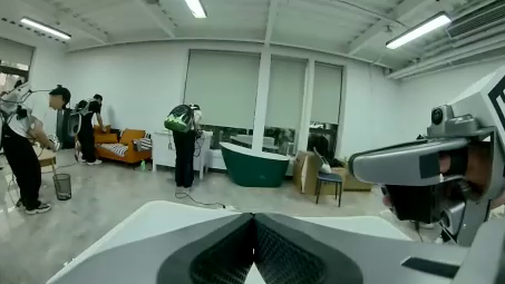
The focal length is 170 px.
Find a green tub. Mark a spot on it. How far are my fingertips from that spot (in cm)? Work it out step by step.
Where the fingertips would meet: pixel (262, 210), depth ≈ 11.0 cm
Green tub: pixel (250, 168), depth ≈ 259.3 cm
Ahead = object depth − fingertip depth = 259.3 − 11.0 = 248.3 cm
Right of the fingertips ≈ -1.8 cm
Down from the fingertips ≈ 51.2 cm
Total distance = √(ahead² + right² + down²) = √(248.3² + (-1.8)² + 51.2²) = 253.5 cm
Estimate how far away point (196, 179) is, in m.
2.69
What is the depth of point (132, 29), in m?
2.81
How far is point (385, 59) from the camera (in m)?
2.90
